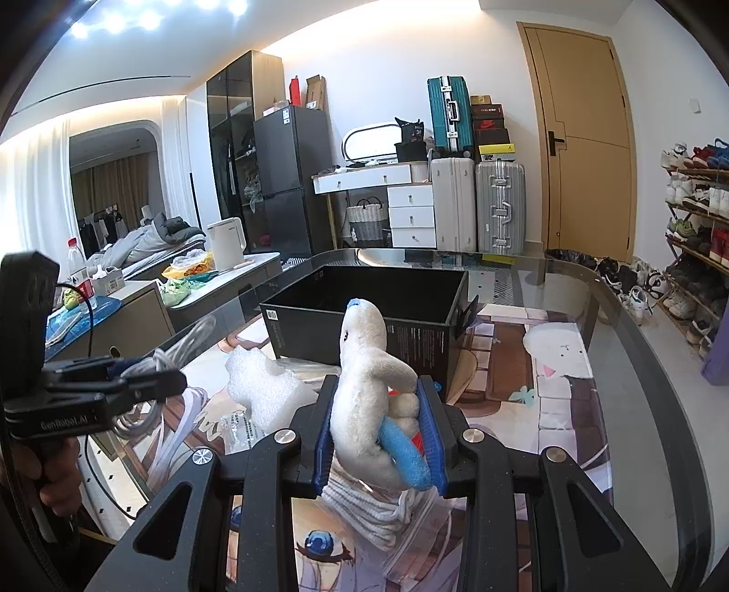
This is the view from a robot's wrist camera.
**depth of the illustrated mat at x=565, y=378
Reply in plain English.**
The distance between the lens and the illustrated mat at x=565, y=378 is 216mm.

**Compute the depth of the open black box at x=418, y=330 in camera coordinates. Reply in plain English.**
Seen from the camera, the open black box at x=418, y=330 lies at a depth of 192mm.

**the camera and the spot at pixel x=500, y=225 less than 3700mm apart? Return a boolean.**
true

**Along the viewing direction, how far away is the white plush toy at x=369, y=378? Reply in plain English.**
Relative to the camera, the white plush toy at x=369, y=378 sits at a depth of 101mm.

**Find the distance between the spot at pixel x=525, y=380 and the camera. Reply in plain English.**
The spot at pixel x=525, y=380 is at a depth of 226mm.

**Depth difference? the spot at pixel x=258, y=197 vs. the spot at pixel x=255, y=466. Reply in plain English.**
The distance from the camera to the spot at pixel x=258, y=197 exceeds that to the spot at pixel x=255, y=466 by 2381mm.

